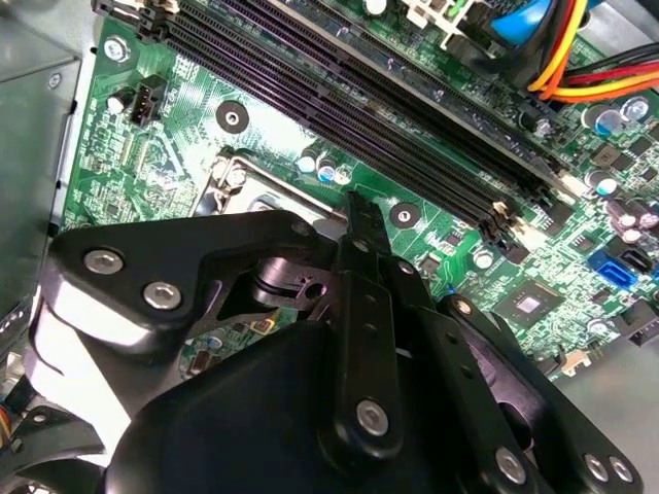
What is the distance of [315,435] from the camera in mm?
64

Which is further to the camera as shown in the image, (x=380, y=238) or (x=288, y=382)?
(x=380, y=238)

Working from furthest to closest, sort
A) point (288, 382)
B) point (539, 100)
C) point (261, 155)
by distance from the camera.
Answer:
point (261, 155), point (539, 100), point (288, 382)

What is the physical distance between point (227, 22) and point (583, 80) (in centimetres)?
10.4

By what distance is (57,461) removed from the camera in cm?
16.4

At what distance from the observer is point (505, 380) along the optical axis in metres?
0.104

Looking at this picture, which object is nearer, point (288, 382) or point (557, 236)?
point (288, 382)

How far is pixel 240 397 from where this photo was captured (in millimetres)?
64

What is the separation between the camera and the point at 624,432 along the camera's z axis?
20.0 centimetres

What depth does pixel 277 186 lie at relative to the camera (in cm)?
15.8

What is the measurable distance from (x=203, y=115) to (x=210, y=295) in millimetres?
81

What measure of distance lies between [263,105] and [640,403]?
222 millimetres

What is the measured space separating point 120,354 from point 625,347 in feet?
0.702

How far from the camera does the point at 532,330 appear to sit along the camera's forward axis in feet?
0.621

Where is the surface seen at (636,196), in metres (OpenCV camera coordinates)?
(0.114, -0.018, 0.150)

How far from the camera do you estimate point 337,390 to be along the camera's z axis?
6.6cm

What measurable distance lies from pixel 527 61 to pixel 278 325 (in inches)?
5.98

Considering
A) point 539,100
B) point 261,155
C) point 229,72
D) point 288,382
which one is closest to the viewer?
point 288,382

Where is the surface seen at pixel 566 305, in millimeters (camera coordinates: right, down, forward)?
(106, 27, 179)

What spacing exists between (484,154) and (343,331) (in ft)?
0.306

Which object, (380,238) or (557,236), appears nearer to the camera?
(380,238)

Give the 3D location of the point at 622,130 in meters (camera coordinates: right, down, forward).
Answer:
(0.100, -0.039, 0.137)

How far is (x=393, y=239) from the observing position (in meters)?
0.170
